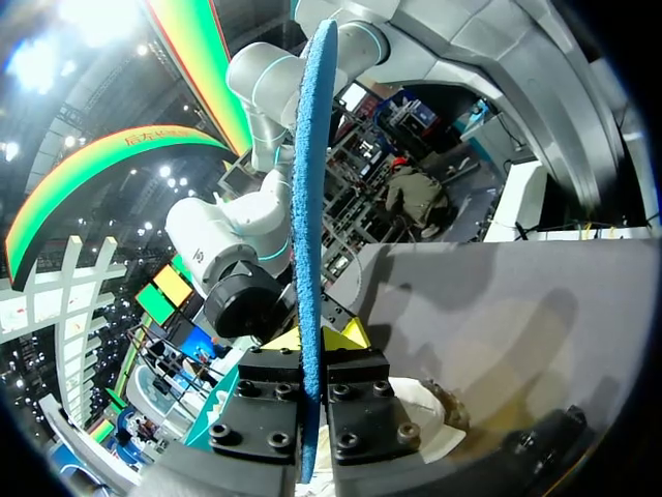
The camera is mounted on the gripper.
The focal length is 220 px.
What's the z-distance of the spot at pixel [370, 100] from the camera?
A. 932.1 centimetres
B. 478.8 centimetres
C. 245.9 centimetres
B. 478.8 centimetres
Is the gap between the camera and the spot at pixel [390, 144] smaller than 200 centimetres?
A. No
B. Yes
A. No
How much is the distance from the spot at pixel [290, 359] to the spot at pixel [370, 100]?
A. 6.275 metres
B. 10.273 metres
A. 6.275 metres
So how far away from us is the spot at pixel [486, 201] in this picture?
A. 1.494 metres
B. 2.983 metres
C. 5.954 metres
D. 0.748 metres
A. 1.494 metres
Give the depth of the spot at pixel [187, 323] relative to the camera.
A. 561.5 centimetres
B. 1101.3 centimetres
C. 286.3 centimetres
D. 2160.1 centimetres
A. 561.5 centimetres
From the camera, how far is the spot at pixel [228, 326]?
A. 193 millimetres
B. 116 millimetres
A. 193 millimetres
